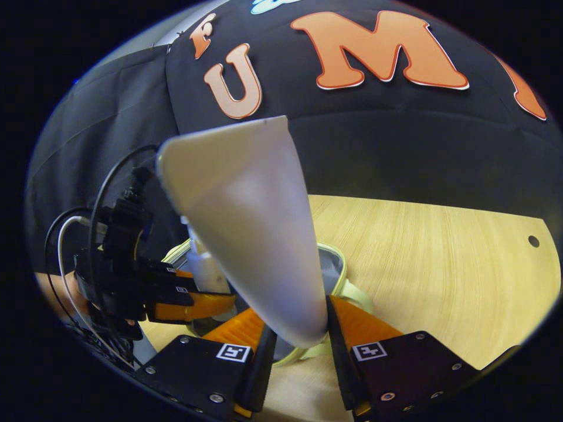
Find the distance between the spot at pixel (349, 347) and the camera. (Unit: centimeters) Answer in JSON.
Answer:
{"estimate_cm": 6.2}
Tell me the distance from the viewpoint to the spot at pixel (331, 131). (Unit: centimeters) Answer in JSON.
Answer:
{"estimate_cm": 44.7}
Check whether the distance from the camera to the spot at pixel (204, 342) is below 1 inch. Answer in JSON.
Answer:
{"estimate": false}
